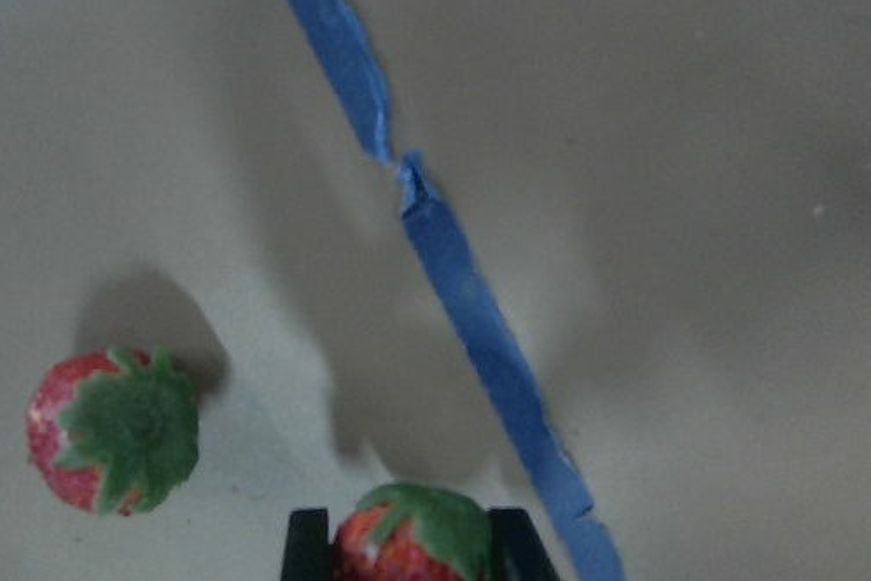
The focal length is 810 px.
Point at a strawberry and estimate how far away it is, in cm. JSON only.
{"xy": [109, 413], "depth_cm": 15.0}
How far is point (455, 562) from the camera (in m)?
0.136
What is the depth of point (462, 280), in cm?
15.2
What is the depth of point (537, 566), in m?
0.133
